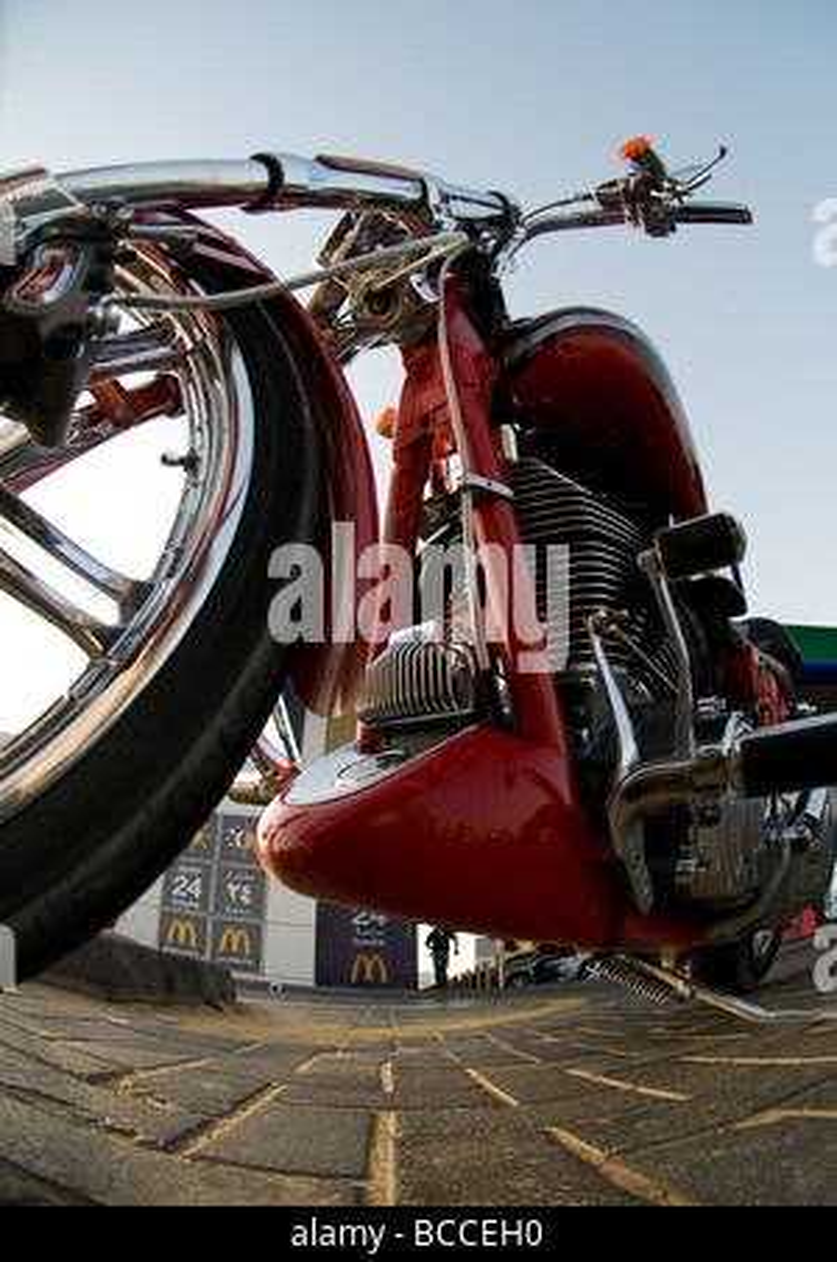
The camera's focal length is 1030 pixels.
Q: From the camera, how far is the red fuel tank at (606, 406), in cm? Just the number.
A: 135
